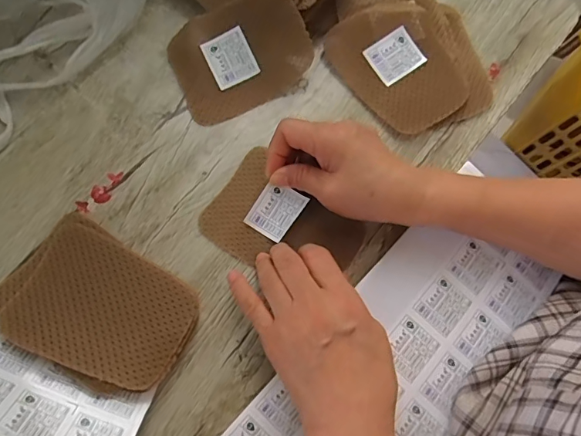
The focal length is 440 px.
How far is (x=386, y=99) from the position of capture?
405mm

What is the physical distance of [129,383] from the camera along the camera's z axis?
12.15 inches

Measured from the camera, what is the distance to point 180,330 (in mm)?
330

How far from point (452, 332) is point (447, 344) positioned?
10 millimetres

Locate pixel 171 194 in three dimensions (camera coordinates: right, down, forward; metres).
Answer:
(-0.102, -0.020, 0.376)

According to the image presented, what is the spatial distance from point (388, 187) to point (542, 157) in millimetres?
728

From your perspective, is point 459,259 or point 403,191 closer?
point 403,191

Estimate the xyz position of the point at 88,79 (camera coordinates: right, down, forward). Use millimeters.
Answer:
(-187, -128, 401)

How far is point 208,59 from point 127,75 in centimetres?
7.8

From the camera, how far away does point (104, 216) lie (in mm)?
367

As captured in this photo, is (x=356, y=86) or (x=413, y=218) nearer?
(x=413, y=218)

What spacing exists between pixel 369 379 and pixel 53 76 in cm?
37.0

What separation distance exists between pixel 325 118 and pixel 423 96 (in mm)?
92

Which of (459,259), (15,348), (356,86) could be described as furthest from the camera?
(356,86)

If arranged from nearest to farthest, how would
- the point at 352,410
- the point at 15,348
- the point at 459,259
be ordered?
the point at 352,410 < the point at 15,348 < the point at 459,259

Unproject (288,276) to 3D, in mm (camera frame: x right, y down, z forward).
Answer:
(-1, 40, 306)

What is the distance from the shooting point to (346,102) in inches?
16.13

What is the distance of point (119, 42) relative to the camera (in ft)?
1.351

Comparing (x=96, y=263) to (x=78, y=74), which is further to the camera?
(x=78, y=74)

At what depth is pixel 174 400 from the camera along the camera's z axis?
1.096ft

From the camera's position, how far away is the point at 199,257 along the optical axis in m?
0.362

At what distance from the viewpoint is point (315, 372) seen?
0.281 metres

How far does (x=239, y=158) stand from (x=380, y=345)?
196 millimetres
